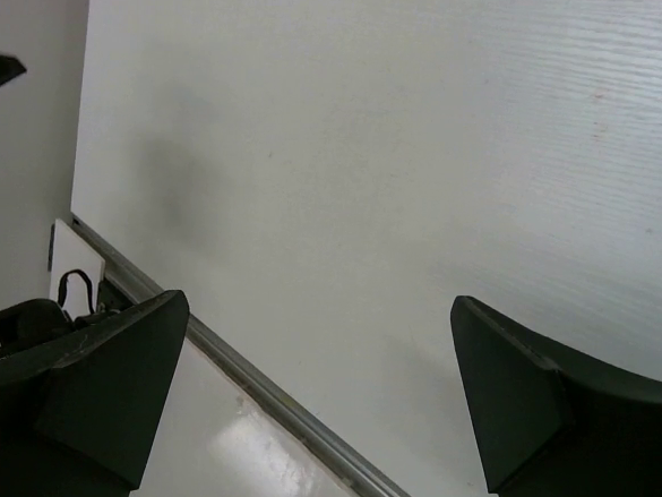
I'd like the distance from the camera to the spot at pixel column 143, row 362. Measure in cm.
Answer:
approx. 11.7 centimetres
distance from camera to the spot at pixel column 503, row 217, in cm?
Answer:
approx. 27.6 centimetres
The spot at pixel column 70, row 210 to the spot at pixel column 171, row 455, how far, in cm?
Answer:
approx. 44.4 centimetres
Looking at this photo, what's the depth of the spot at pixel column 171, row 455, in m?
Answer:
approx. 0.552 metres
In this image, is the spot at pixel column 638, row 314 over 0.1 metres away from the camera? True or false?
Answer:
true
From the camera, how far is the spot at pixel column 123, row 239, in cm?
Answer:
approx. 61.8 centimetres
